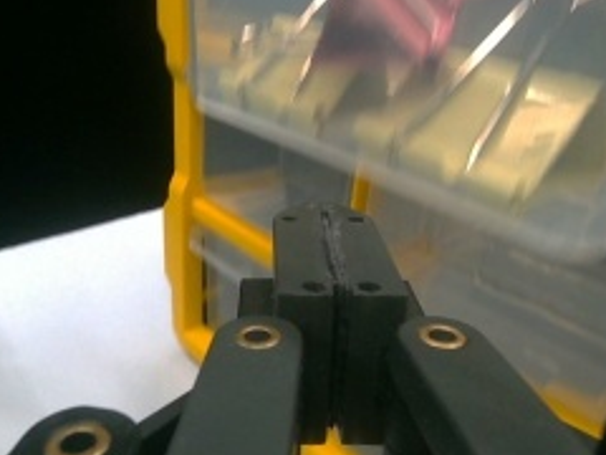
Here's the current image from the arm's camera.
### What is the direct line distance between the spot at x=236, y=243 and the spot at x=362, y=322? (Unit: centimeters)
21.7 cm.

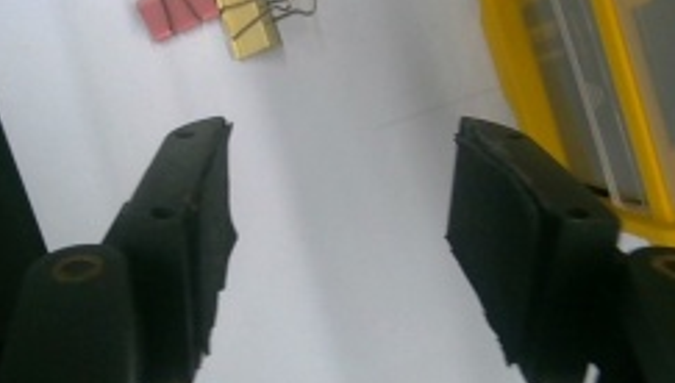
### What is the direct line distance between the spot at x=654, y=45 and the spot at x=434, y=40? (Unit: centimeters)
14.4 cm.

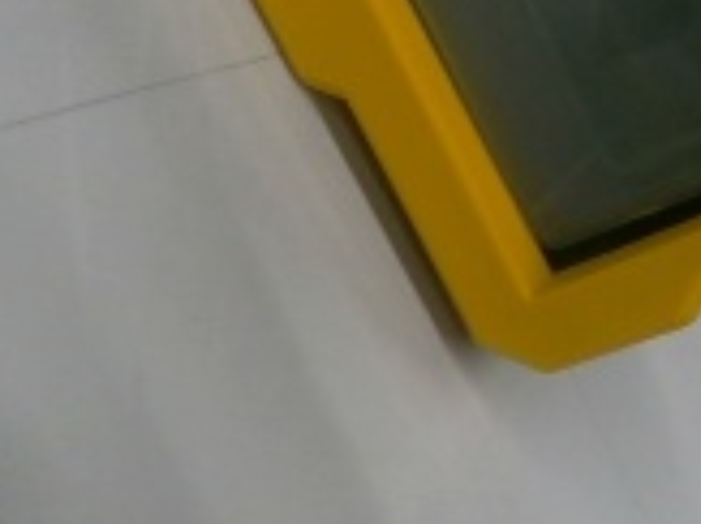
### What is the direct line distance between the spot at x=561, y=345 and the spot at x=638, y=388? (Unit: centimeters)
10.7 cm.

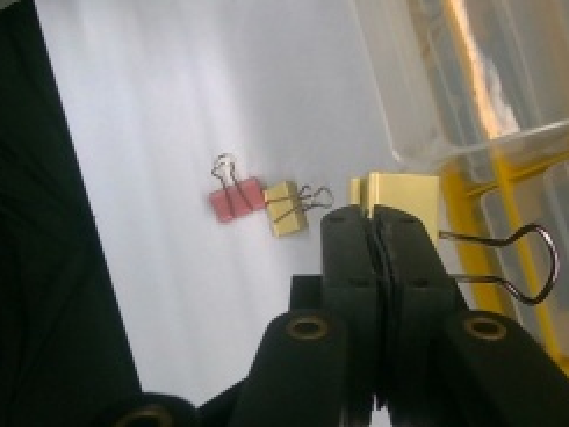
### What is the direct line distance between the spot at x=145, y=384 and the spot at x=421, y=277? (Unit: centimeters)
39.5 cm.

